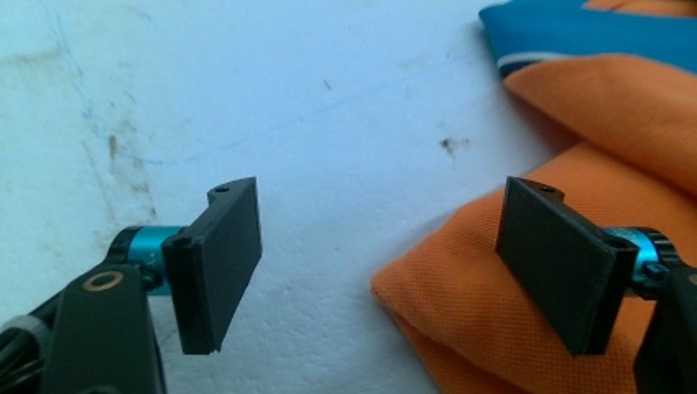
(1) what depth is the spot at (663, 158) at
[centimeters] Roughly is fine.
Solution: Depth: 11 cm.
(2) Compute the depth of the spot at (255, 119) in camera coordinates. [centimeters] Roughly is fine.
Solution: Maybe 14 cm.
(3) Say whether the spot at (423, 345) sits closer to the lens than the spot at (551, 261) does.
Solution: No.
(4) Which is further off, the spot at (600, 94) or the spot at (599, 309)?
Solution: Looks like the spot at (600, 94).
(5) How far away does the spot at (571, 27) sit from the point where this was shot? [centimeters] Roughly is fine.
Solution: The depth is 17 cm.
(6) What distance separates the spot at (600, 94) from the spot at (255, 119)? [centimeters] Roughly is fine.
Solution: Roughly 13 cm.
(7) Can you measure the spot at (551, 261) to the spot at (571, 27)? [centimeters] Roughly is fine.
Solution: Approximately 15 cm.
